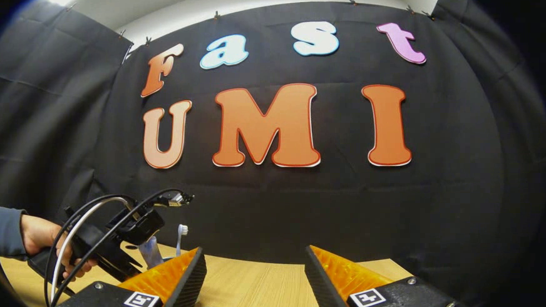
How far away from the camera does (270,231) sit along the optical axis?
596mm

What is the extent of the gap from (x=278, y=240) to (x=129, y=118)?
90.9 centimetres

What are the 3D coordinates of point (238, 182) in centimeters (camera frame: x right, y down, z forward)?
(-10.8, 10.3, 62.9)

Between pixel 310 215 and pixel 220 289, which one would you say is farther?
pixel 310 215

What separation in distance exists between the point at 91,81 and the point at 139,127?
18.30 inches

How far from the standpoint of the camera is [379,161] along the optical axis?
52.8 centimetres

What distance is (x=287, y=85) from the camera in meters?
0.630

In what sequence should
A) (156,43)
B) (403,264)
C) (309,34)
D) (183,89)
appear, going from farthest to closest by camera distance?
(156,43) → (183,89) → (309,34) → (403,264)

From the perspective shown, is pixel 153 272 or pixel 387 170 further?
pixel 387 170

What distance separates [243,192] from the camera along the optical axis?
0.623 m

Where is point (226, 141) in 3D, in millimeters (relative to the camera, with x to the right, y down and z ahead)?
(-149, -44, 647)

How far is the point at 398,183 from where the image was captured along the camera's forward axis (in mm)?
508

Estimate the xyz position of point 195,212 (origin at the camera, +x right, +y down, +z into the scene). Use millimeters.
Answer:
(-278, 242, 661)

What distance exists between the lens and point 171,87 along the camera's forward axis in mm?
771

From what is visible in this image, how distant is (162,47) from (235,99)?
27.98 inches

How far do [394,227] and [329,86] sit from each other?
0.536 meters

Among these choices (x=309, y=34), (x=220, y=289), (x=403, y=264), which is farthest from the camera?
(x=309, y=34)

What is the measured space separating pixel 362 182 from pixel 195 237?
61.9cm

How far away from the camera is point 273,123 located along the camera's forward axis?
615mm

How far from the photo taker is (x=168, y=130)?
73.3 cm

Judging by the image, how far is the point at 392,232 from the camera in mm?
499

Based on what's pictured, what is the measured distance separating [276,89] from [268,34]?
0.329 metres

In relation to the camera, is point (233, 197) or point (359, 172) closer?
point (359, 172)
